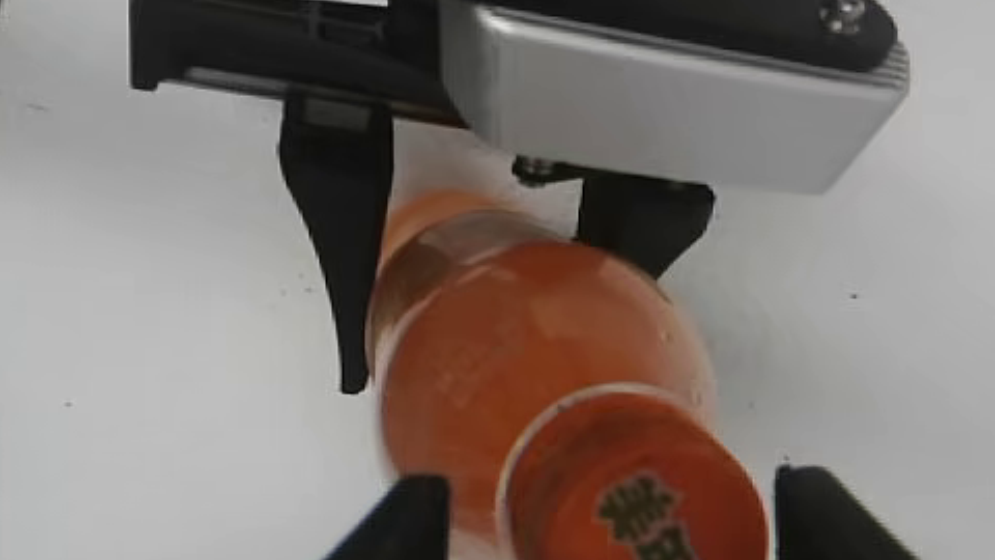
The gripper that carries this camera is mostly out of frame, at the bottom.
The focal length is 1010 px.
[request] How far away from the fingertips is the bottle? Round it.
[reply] It measures 3 centimeters.
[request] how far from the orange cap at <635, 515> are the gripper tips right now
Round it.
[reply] About 1 centimeter from the orange cap at <635, 515>.
